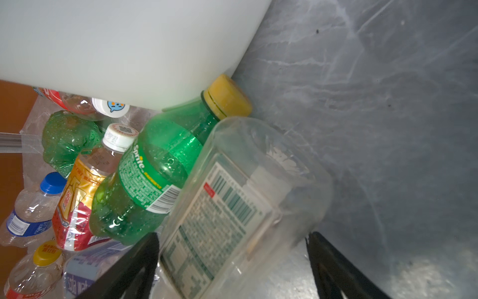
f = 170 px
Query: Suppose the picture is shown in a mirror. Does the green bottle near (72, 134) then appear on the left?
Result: no
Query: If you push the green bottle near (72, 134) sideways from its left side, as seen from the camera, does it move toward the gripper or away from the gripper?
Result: toward the gripper
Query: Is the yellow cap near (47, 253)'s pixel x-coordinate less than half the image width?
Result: yes
